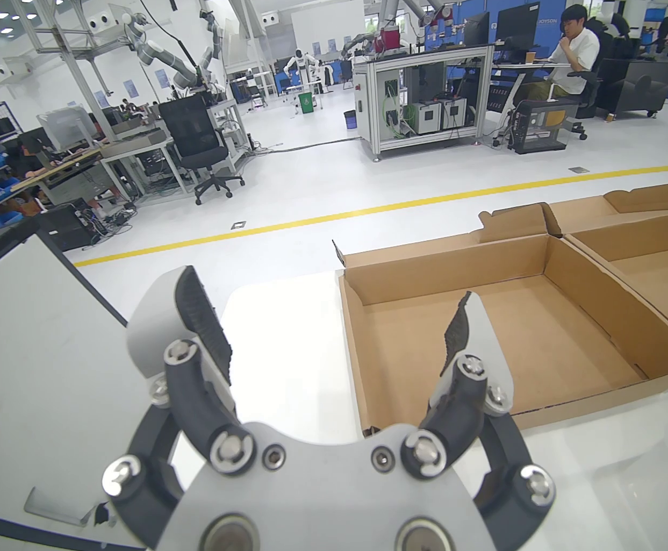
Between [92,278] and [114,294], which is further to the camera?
[92,278]

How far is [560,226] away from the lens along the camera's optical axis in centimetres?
38.4

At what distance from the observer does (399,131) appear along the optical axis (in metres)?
2.89

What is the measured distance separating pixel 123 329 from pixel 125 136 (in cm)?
395.6

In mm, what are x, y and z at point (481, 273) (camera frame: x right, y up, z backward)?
(226, 2, -394)

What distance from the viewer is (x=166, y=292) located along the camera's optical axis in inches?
3.57

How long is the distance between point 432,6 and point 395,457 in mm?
3760

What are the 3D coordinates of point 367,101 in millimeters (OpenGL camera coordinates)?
(352, 1832, -2685)

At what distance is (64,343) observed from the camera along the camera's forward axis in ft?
1.28

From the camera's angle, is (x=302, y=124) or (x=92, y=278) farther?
(x=302, y=124)

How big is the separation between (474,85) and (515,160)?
1053 mm

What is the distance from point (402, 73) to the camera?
2.86 metres

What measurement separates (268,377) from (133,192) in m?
4.37

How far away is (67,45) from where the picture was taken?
2665 mm

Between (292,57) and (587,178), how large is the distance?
6047 mm

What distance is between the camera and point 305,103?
5.46 metres

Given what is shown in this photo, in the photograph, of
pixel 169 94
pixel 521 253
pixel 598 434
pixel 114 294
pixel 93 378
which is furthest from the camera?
pixel 169 94

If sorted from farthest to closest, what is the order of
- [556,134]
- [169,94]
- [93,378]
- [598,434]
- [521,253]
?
1. [169,94]
2. [556,134]
3. [93,378]
4. [521,253]
5. [598,434]

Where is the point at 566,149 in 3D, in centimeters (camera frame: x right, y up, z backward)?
(232.8, 126.7, -246.7)

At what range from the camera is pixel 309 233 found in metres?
1.97

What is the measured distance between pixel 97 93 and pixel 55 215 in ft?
8.01

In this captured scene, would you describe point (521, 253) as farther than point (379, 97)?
No

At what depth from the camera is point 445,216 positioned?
1856 millimetres
